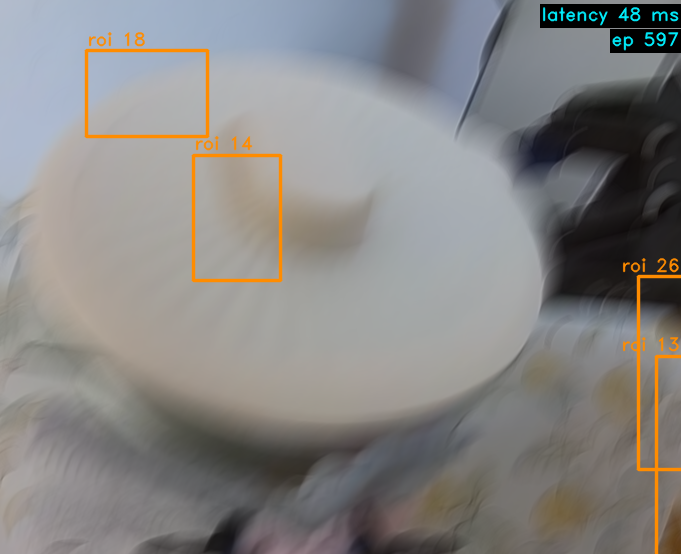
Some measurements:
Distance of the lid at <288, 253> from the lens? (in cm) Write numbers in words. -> Fifteen centimetres.
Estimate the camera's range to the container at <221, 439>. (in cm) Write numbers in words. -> Twelve centimetres.
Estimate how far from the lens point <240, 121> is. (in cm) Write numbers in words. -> Seventeen centimetres.
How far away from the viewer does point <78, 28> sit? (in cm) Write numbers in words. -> Thirty-three centimetres.
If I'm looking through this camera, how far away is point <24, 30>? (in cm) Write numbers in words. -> Thirty centimetres.
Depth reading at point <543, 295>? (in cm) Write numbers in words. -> Sixteen centimetres.
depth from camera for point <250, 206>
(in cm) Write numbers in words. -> Fifteen centimetres.
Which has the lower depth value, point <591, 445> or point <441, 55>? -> Point <591, 445>.
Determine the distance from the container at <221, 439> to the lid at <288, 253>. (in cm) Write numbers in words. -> Five centimetres.
